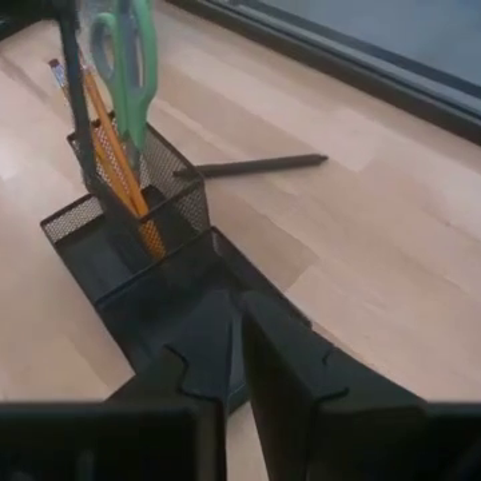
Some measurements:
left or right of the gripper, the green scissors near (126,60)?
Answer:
left
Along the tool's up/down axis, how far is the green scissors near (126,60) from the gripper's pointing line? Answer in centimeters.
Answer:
6.7 cm up
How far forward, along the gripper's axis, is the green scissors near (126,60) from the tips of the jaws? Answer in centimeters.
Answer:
23.6 cm
